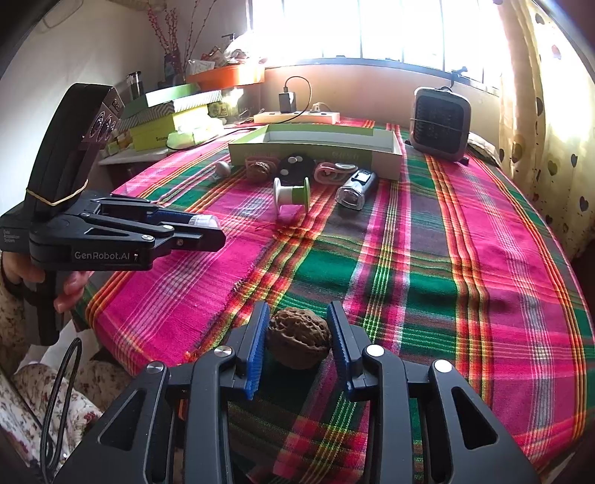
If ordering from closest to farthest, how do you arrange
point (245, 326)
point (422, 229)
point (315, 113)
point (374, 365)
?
point (374, 365) < point (245, 326) < point (422, 229) < point (315, 113)

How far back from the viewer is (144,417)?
0.041 meters

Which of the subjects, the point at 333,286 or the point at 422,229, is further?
the point at 422,229

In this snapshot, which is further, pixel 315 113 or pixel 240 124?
pixel 240 124

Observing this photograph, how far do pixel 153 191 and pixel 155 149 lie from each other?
1.351ft

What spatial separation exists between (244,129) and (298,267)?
0.517 metres

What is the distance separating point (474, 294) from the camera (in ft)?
0.403

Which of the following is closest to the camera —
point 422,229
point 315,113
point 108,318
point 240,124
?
point 108,318

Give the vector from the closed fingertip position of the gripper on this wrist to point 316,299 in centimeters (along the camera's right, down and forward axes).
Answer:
(1.2, -0.6, 0.8)

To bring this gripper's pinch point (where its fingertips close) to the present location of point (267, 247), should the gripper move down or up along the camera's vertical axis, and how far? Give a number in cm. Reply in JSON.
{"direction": "up", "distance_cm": 3.8}

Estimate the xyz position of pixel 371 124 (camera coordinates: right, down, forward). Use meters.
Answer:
(0.216, -0.357, 0.558)

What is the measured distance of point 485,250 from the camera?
15.5 centimetres

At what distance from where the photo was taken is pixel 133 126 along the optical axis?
1.631 feet

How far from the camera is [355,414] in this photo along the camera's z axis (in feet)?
0.276

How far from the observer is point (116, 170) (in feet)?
2.684

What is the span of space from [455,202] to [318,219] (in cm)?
17.5

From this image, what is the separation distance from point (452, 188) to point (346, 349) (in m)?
0.282

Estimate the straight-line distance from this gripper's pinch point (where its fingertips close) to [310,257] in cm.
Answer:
4.8

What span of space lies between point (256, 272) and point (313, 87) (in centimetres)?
77.7

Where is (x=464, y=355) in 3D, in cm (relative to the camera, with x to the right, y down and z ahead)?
(9.8, 6.1, 9.5)

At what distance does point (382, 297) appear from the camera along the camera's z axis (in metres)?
0.134

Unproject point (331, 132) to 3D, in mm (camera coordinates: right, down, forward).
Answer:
(65, -215, 378)

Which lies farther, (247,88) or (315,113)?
(247,88)

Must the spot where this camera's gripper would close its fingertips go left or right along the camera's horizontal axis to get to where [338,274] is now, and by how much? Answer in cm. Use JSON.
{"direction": "right", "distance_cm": 2.7}

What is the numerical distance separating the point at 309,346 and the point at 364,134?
1.258 feet

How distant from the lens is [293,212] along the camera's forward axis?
213 millimetres

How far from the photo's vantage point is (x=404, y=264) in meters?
0.154
